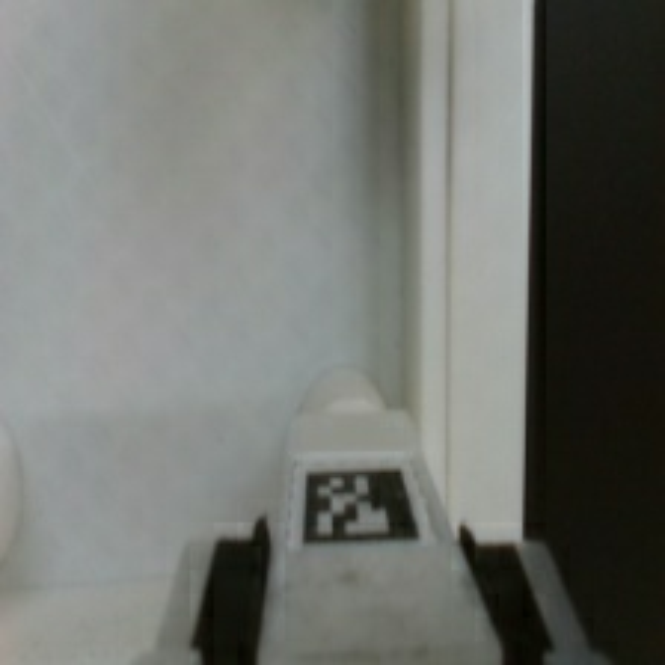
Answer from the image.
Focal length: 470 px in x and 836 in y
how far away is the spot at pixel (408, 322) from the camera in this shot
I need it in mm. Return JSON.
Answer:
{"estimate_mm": 138}
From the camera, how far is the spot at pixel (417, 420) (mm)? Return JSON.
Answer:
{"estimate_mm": 129}
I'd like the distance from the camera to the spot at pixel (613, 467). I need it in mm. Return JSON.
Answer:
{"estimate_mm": 157}
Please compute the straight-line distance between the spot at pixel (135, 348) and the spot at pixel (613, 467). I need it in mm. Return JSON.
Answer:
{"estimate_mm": 155}
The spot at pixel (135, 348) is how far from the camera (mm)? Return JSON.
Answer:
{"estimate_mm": 142}
